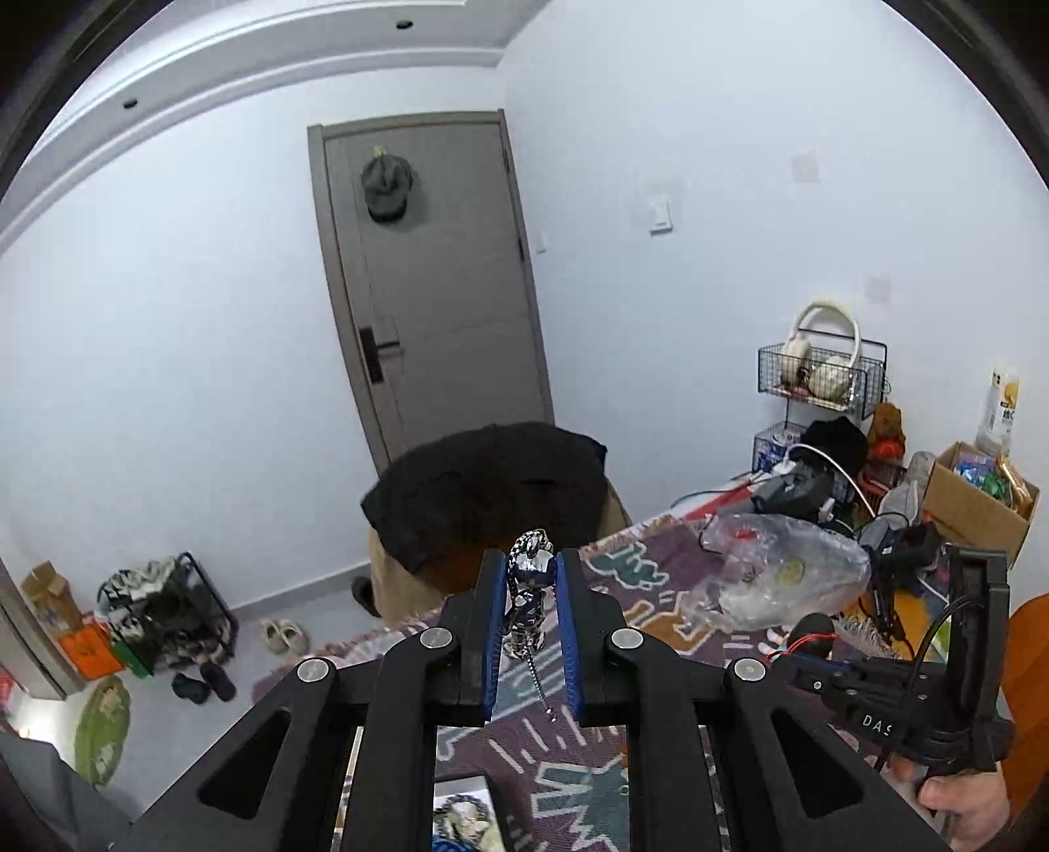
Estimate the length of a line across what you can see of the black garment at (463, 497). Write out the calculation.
Actual span ≈ 48.6 cm
Edges: (364, 513), (604, 475)
Apparent span = √((604 − 364)² + (513 − 475)²) = 243 px
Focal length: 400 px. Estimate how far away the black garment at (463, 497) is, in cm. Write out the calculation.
Depth = focal length × actual span / apparent span = 400 × 48.6 / 243 = 80.0 cm
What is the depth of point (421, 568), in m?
0.706
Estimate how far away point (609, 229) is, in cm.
118.1
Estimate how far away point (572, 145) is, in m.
1.139
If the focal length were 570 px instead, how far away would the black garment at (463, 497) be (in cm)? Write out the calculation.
Depth = focal length × actual span / apparent span = 570 × 48.6 / 243 = 114.0 cm
